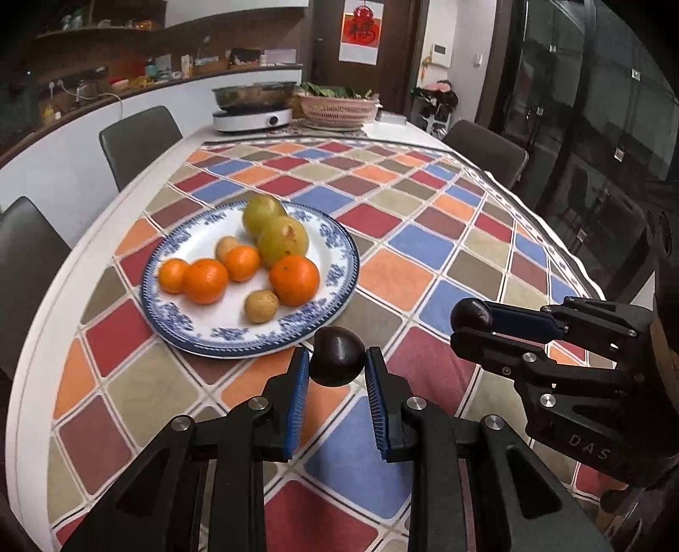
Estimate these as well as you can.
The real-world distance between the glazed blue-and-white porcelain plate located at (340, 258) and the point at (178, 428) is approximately 8.2 inches.
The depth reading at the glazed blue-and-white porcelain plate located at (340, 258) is 9.9 inches.
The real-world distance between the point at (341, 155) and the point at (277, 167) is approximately 6.0 inches.
